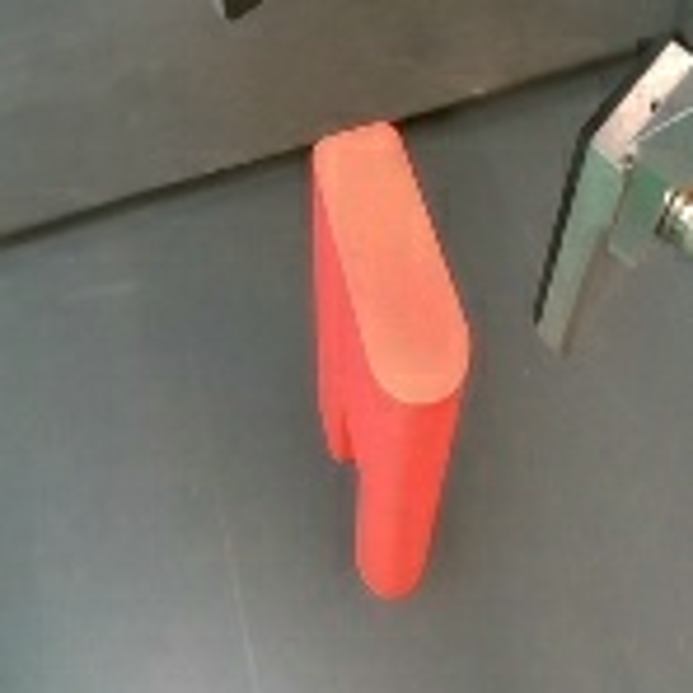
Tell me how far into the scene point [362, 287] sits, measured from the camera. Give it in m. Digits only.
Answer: 0.170
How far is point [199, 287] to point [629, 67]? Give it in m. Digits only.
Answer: 0.218
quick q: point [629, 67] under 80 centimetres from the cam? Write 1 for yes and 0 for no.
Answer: 1
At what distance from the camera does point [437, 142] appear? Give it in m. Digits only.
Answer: 0.322
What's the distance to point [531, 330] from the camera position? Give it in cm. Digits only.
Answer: 28.4
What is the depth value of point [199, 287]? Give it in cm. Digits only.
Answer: 29.2
